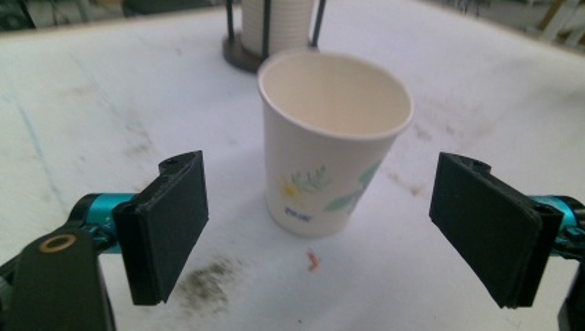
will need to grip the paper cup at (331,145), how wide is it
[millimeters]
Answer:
56 mm wide.
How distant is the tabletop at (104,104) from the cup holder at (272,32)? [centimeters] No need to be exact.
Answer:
roughly 16 cm
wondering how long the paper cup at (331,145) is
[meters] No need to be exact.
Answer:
It measures roughly 0.10 m.
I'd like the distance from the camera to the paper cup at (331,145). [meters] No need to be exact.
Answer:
It's 0.11 m away.
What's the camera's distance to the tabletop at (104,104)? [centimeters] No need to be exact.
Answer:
Depth: 24 cm.
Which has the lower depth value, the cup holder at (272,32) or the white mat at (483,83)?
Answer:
The cup holder is the nearer one.
